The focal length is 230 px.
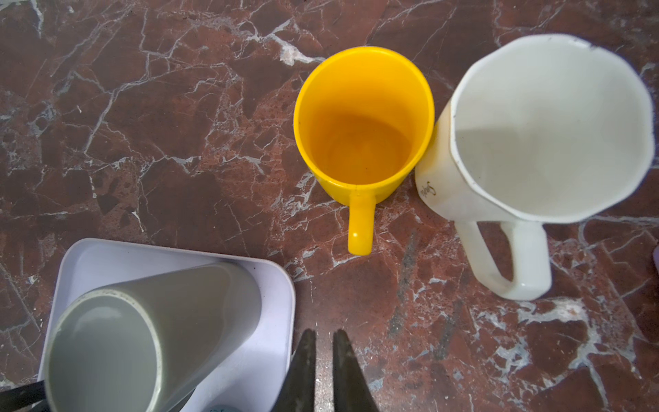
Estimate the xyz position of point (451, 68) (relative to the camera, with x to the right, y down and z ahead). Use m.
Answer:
(0.129, -0.128, 0.227)

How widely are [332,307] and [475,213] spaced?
145 mm

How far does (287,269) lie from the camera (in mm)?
230

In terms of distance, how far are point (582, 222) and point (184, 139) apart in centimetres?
39.5

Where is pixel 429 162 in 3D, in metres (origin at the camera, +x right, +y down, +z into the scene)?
(0.068, -0.027, 0.145)

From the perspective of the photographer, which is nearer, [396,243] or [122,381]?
[122,381]

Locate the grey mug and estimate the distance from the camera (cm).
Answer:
[142,339], 12.1 cm

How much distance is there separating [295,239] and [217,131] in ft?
0.475

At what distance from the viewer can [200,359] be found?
0.144 m

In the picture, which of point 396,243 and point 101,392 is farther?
point 396,243

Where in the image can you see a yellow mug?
(359, 124)

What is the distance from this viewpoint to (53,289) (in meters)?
0.272

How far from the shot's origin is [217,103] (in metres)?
0.265

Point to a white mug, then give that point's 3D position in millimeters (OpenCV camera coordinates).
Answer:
(546, 131), at (136, -43, 140)

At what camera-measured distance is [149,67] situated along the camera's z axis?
28.6 centimetres

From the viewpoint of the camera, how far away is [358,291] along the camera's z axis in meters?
0.218

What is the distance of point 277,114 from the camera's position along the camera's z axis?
25.1 centimetres

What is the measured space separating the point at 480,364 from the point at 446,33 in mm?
290

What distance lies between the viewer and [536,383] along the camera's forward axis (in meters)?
0.188
